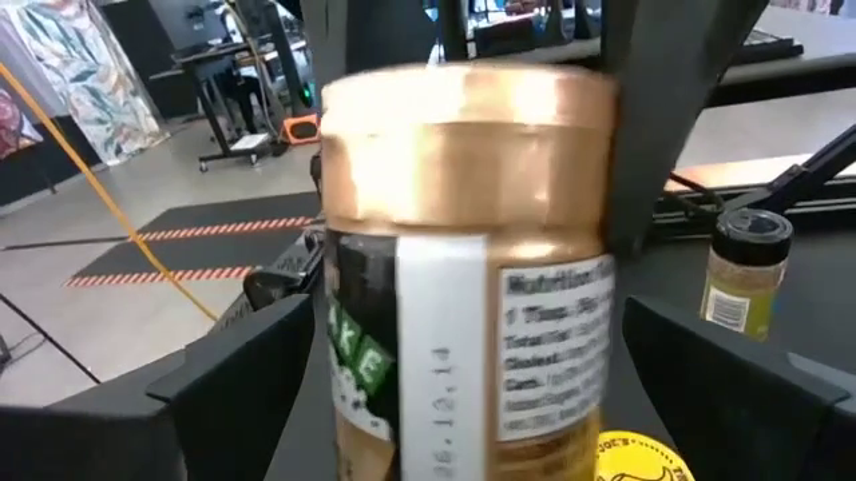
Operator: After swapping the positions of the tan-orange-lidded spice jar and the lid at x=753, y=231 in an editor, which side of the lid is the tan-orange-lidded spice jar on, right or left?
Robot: Right
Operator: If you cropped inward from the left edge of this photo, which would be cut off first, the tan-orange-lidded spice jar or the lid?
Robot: The tan-orange-lidded spice jar
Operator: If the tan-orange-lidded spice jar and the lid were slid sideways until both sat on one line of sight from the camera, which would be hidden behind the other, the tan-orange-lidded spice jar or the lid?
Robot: The lid
